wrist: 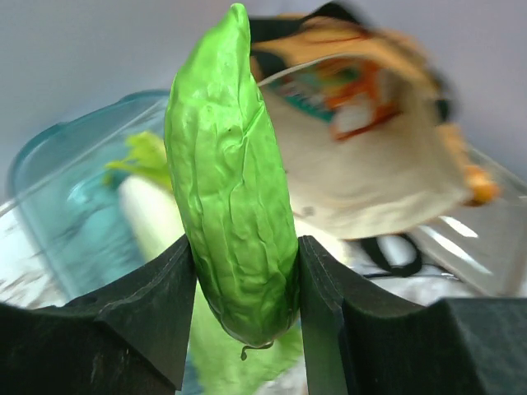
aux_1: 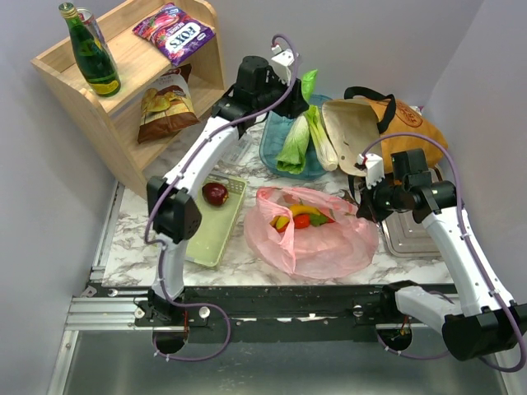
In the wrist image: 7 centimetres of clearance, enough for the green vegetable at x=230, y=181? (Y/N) Y.
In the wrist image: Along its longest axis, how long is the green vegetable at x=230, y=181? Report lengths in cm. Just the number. 11.6
